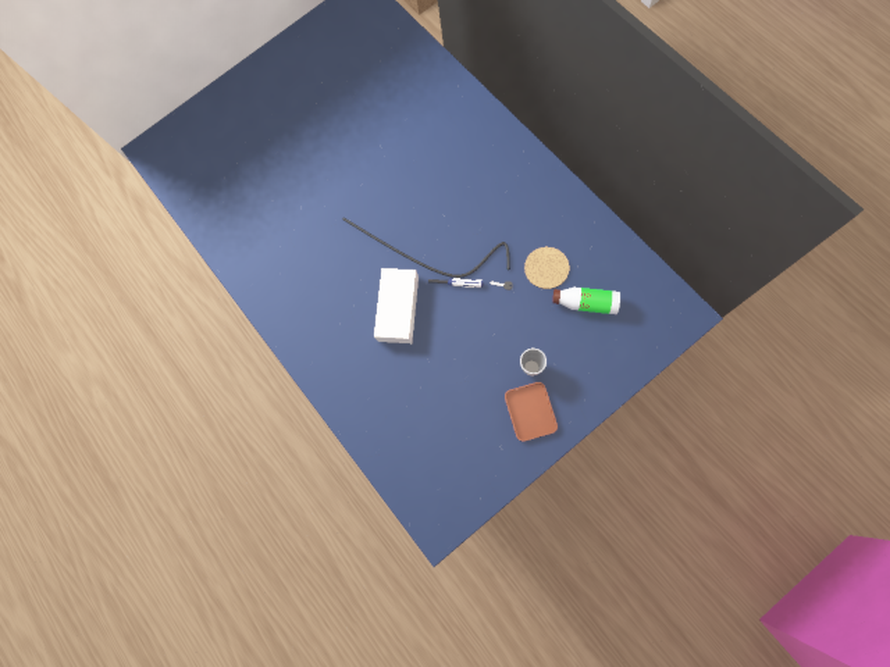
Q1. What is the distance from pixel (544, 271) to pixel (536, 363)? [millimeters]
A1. 199

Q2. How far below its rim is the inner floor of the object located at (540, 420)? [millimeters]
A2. 9

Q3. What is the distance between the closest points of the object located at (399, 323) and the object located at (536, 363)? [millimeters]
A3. 229

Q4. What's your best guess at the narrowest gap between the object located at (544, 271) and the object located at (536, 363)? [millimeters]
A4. 153

